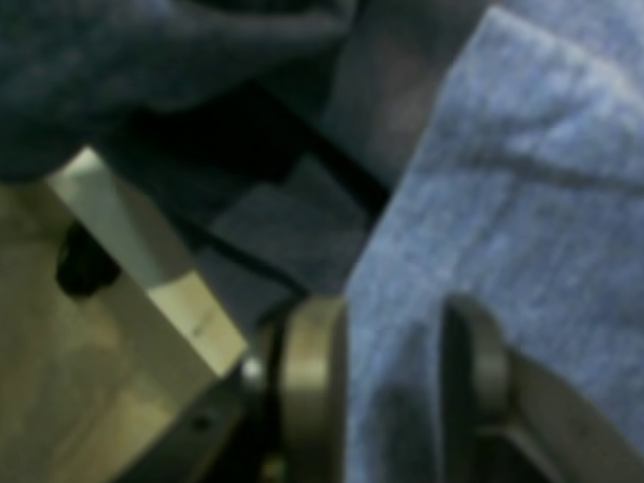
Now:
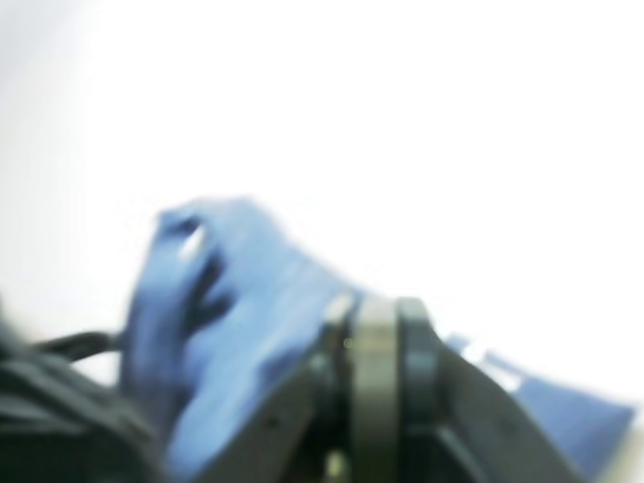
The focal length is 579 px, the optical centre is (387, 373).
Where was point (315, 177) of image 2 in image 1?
out of view
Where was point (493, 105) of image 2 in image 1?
out of view
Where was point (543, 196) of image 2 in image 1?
out of view
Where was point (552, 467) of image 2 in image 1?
on the gripper
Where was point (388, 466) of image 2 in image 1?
on the gripper
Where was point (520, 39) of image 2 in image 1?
out of view
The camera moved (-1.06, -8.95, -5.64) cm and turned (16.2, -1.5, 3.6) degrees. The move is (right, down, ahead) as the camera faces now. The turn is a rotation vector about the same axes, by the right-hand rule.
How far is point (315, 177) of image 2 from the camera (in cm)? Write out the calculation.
Same point in image 1: out of view, so can't triangulate
Estimated depth ≈ 32.8 cm
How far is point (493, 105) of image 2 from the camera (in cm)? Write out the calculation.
Same point in image 1: out of view, so can't triangulate
Estimated depth ≈ 28.8 cm
